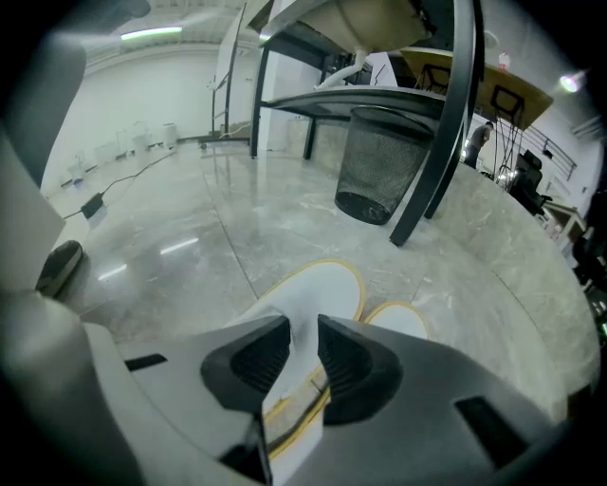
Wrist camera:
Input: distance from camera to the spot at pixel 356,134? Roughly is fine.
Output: 0.28 metres
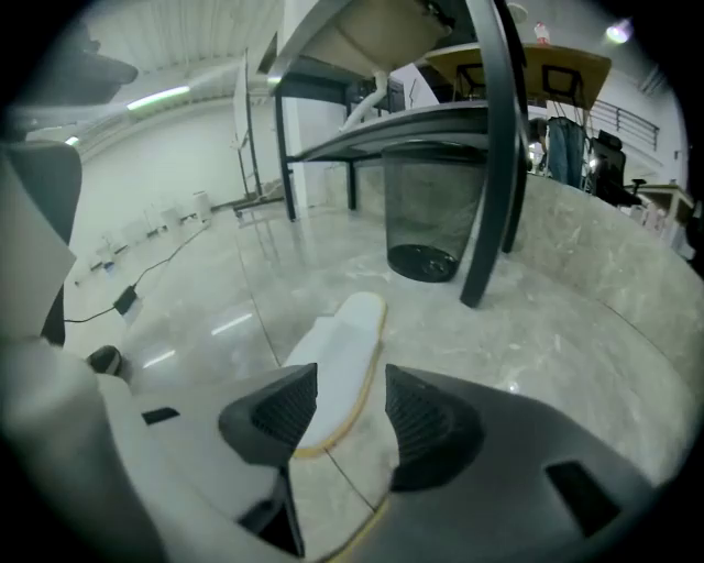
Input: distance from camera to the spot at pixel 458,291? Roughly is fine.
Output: 0.31 metres
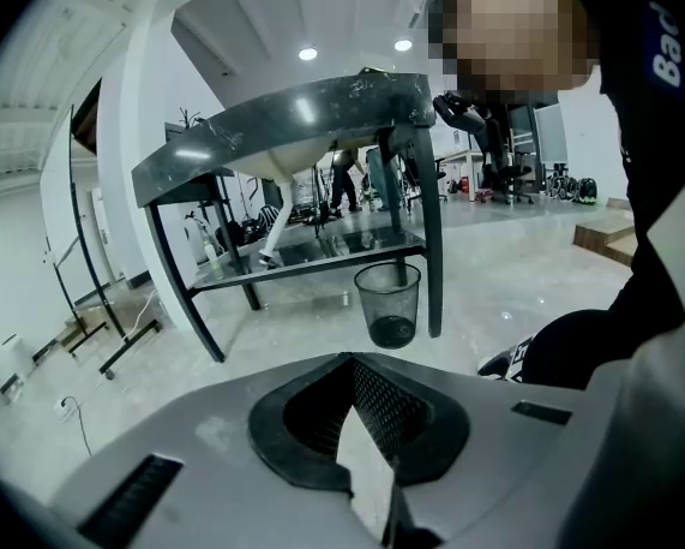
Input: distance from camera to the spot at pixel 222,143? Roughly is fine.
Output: 0.35 metres
